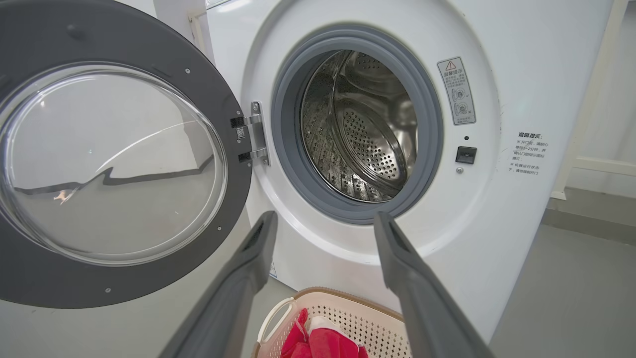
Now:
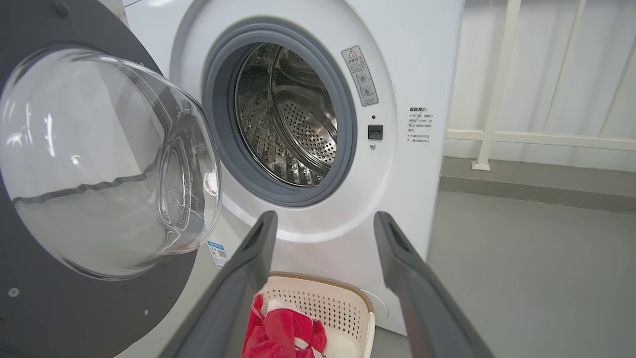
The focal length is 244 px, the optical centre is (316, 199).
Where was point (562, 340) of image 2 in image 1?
out of view
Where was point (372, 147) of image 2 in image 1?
[459, 171]
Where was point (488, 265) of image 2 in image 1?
[560, 311]
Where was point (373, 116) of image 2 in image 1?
[466, 137]
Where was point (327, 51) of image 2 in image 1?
[420, 62]
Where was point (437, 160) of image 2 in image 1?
[544, 197]
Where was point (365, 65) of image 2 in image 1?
[466, 80]
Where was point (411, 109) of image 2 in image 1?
[521, 134]
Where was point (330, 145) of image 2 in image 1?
[388, 157]
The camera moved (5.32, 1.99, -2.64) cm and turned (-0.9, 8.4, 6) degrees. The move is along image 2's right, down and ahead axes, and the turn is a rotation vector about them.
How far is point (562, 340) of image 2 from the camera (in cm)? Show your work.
Match in image 1: out of view, so can't triangulate
Depth by eye ~ 50.8 cm
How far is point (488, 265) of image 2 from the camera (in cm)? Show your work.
Match in image 1: (560, 311)
Lens distortion: too large to triangulate
Depth by eye ~ 72.8 cm
